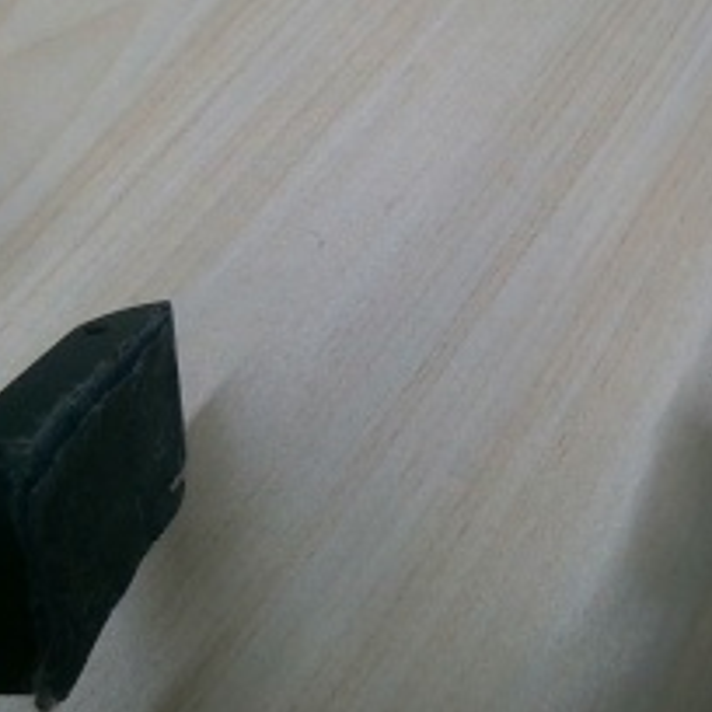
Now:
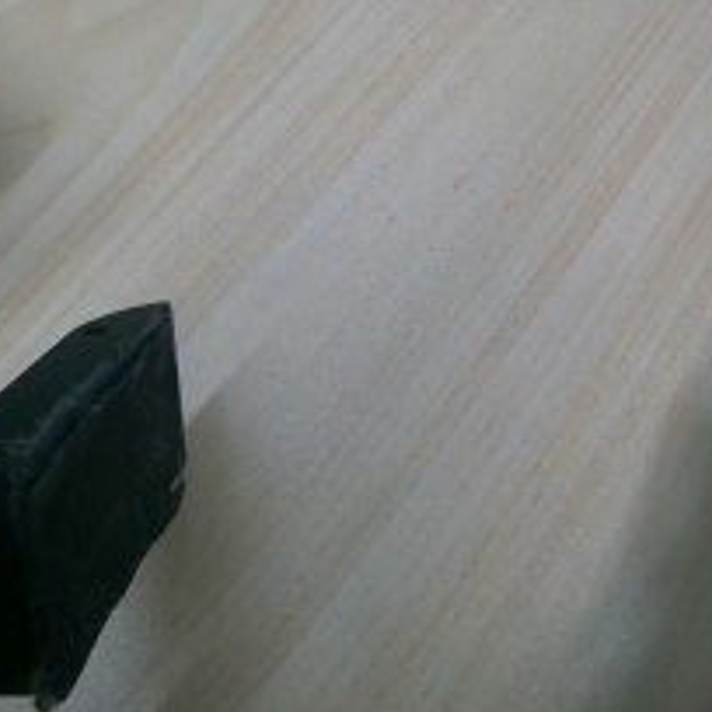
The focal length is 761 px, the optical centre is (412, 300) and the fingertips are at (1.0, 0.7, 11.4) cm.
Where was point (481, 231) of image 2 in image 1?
[412, 256]
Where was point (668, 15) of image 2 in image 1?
[606, 30]
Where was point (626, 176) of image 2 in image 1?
[561, 194]
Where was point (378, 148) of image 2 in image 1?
[310, 170]
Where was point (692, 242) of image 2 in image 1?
[627, 262]
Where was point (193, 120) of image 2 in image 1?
[121, 145]
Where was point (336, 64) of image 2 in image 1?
[269, 84]
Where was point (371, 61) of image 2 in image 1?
[305, 80]
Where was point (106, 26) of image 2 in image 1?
[33, 49]
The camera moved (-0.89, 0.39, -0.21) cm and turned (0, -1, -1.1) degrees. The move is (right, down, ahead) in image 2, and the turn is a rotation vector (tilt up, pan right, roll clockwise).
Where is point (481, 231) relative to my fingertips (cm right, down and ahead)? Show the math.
Match in image 1: (412, 256)
Lens distortion: small
With the camera's turn undone = (412, 256) rotated by (0, 1, 1.1) degrees = (426, 256)
Shift in x = 426 − 481 = -55 px
Pixels from centre = 426 − 412 = 14 px
Depth = (focal length × move right − pixels from centre × move ahead) / shift = (761 × (-0.89) − 14 × (-0.21)) / (-55) = (-677.29 − (-2.94)) / (-55) = -674.35 / (-55) = 12.3 cm
Right of the camera = (x − centre x) × depth / focal length = (481 − 412) × 12.3 / 761 = 1.1 cm
Down from the camera = (y − centre y) × depth / focal length = (231 − 300) × 12.3 / 761 = -1.1 cm
Offset = (right, down, depth) − fingertips = (1.1, -1.1, 12.3) − (1.0, 0.7, 11.4) = (0.1, -1.8, 0.9) cm
If I closed now, would that point be between the fingertips? maybe
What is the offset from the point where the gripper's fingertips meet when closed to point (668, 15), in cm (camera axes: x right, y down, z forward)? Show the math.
Match in image 1: (606, 30)
Lens distortion: small
With the camera's turn undone = (606, 30) rotated by (0, 1, 1.1) degrees = (625, 33)
Shift in x = 625 − 668 = -43 px
Pixels from centre = 625 − 412 = 213 px
Depth = (focal length × move right − pixels from centre × move ahead) / shift = (761 × (-0.89) − 213 × (-0.21)) / (-43) = (-677.29 − (-44.73)) / (-43) = -632.56 / (-43) = 14.7 cm
Right of the camera = (x − centre x) × depth / focal length = (668 − 412) × 14.7 / 761 = 4.9 cm
Down from the camera = (y − centre y) × depth / focal length = (15 − 300) × 14.7 / 761 = -5.5 cm
Offset = (right, down, depth) − fingertips = (4.9, -5.5, 14.7) − (1.0, 0.7, 11.4) = (3.9, -6.2, 3.3) cm
If I closed now, would that point be between the fingertips? no
